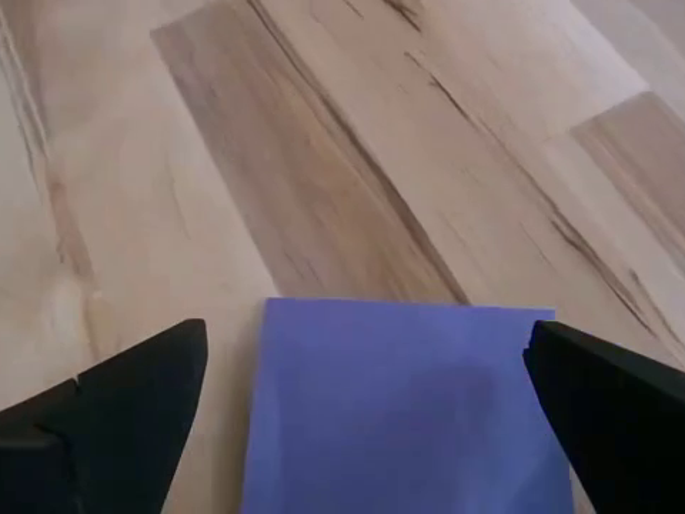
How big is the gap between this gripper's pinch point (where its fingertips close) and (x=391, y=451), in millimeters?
29

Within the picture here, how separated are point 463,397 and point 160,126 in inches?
4.70

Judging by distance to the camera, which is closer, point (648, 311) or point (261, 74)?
point (648, 311)

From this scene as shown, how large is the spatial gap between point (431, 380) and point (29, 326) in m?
0.11

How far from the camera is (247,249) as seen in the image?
131mm

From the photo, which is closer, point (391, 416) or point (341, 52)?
point (391, 416)

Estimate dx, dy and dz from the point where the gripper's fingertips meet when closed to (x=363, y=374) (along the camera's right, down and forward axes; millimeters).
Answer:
(-2, 11, 7)

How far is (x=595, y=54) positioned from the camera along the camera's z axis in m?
0.15

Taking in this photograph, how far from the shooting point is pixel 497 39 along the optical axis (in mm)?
152

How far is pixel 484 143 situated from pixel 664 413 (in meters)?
0.09

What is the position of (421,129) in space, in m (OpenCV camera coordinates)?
(0.024, -0.039, 0.142)

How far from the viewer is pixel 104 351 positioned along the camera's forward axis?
12.2cm

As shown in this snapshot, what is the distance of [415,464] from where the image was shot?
0.361 feet

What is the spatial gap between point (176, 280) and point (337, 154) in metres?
0.06

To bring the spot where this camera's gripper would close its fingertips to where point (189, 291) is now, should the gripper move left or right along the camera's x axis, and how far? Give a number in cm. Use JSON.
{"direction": "left", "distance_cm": 5.0}

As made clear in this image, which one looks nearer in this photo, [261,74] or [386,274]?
[386,274]

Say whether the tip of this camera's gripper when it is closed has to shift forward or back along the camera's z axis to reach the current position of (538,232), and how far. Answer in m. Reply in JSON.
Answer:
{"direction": "forward", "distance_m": 0.021}

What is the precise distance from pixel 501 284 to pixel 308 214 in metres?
0.06

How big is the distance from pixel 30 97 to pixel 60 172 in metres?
0.03

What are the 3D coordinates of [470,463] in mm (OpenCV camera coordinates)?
(30, 49, 110)

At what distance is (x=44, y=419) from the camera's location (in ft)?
0.19

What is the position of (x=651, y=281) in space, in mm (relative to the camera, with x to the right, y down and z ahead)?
(83, 7, 126)

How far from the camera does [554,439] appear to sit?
111mm

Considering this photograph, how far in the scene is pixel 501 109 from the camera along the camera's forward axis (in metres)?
0.14

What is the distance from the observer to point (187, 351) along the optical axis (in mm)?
93
